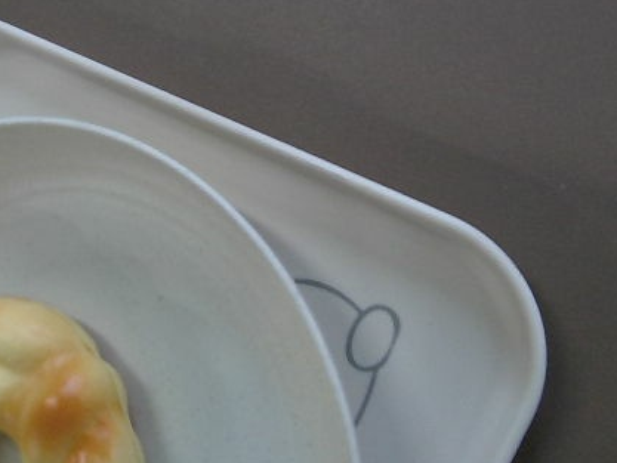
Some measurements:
When the spot at (82, 198) and the spot at (526, 351) are compared by camera distance, the farther is the spot at (82, 198).
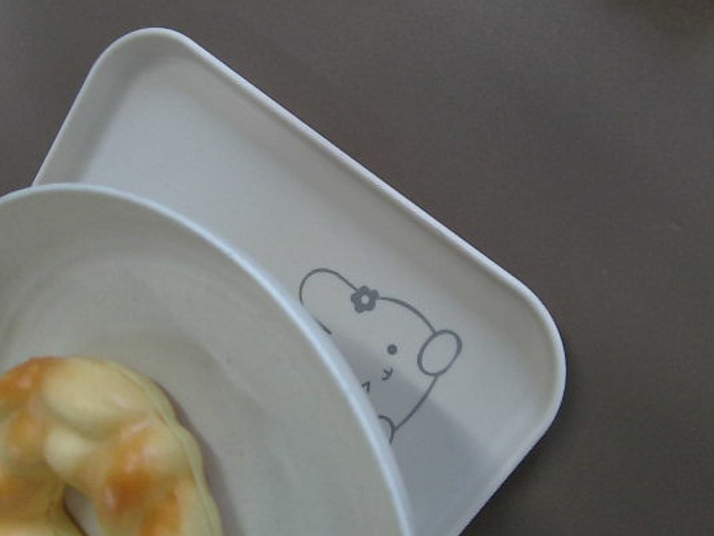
When the spot at (143, 136) and the spot at (709, 159) are compared by camera distance, the farther is the spot at (143, 136).
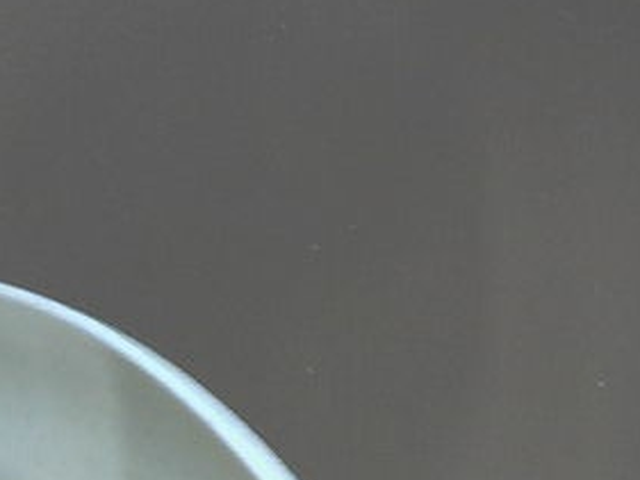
When the spot at (149, 456) and the spot at (565, 142) are compared by camera distance, the farther is the spot at (565, 142).
